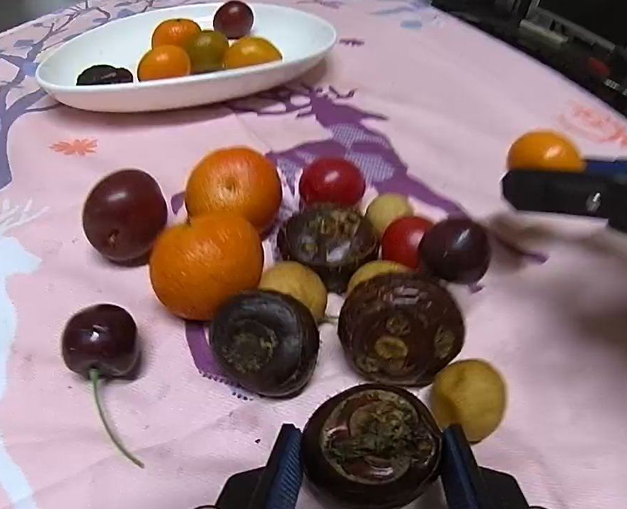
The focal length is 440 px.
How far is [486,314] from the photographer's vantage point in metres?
0.17

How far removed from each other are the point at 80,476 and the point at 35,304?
0.276 feet

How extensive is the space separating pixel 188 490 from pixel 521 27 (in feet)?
4.27

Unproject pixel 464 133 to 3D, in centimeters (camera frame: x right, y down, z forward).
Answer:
(10.5, -9.0, 29.2)

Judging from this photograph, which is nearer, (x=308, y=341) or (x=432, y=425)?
(x=432, y=425)

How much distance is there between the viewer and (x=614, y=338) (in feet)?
0.55

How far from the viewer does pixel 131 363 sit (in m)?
0.14

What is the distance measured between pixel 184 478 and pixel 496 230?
18.8 cm

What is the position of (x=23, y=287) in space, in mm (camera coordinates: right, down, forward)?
(-135, 8, 169)

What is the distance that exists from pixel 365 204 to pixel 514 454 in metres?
0.14

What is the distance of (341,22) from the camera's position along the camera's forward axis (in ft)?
1.57

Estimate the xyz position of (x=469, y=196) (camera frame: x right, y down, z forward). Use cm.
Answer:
(8.7, -3.5, 23.5)

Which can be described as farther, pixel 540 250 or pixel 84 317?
pixel 540 250

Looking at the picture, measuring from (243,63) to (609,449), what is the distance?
309 mm

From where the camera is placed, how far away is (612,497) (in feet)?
0.36

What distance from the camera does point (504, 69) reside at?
405mm

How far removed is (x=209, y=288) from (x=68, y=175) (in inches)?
5.94

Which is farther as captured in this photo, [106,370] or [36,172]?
[36,172]

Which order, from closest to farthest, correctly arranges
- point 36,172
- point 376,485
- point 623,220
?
point 376,485
point 623,220
point 36,172

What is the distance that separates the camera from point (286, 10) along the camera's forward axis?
402 millimetres

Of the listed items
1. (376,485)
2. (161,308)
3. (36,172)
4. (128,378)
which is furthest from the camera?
(36,172)

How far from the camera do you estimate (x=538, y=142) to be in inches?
6.28

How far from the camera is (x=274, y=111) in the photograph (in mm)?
290
